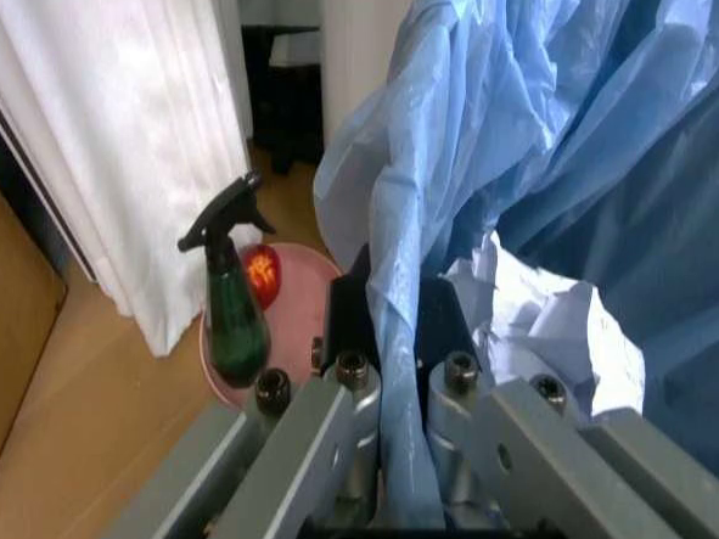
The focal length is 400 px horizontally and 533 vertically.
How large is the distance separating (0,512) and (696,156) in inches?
26.28

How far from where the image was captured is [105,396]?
19.93 inches

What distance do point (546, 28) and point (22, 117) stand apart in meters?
0.448

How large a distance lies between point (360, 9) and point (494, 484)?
35.8 cm

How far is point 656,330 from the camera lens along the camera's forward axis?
21.6 cm

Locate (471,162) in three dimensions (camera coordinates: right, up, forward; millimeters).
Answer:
(48, 35, 169)

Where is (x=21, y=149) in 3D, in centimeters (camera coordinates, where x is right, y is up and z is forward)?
(-36.9, 9.9, 41.9)

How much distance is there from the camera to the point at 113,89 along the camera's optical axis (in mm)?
357

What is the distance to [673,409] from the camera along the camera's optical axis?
21.3cm

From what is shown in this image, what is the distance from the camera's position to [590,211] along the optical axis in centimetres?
21.6

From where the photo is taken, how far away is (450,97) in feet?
0.429

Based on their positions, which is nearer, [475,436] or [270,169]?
[475,436]

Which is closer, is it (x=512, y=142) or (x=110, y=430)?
(x=512, y=142)

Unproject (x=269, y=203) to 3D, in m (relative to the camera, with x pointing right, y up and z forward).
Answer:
(-0.154, 0.085, 0.675)

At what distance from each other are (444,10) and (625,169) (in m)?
0.120

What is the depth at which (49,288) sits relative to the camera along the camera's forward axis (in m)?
0.530

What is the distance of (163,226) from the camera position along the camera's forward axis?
456 millimetres

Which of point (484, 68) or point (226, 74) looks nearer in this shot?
point (484, 68)

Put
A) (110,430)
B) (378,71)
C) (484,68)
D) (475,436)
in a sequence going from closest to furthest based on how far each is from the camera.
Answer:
(475,436)
(484,68)
(378,71)
(110,430)

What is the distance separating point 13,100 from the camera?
354 millimetres

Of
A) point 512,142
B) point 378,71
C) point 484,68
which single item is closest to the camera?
point 484,68

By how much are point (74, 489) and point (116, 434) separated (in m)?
0.058

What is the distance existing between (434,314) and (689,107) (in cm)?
15.6
